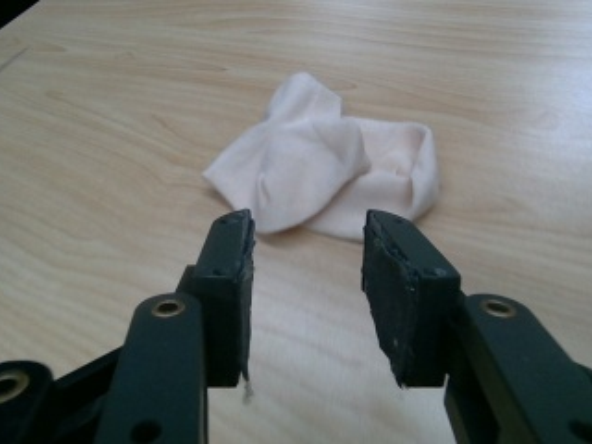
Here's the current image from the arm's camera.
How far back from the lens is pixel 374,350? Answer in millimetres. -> 157 millimetres
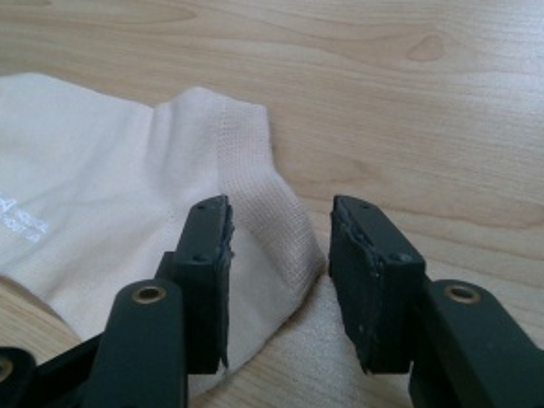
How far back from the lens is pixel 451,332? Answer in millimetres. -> 61 millimetres
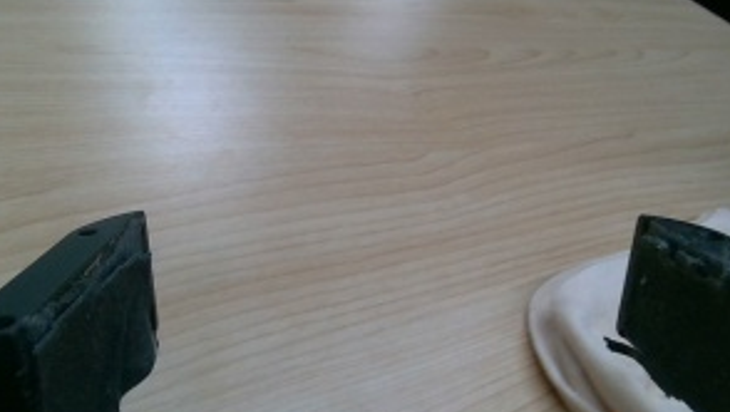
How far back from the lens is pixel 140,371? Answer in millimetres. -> 89 millimetres
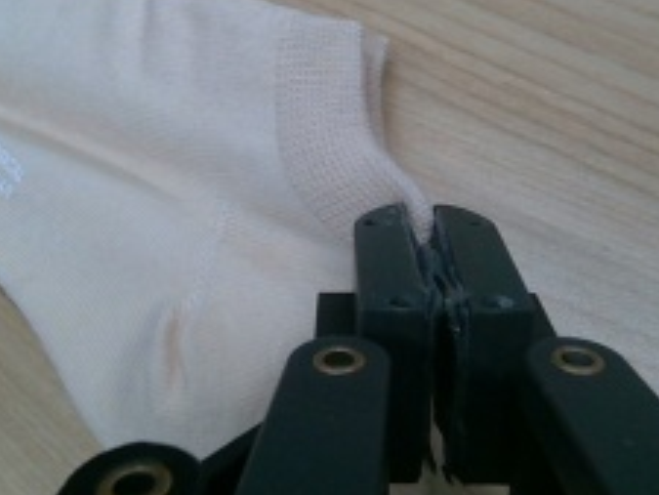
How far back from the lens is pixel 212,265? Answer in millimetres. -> 116 millimetres
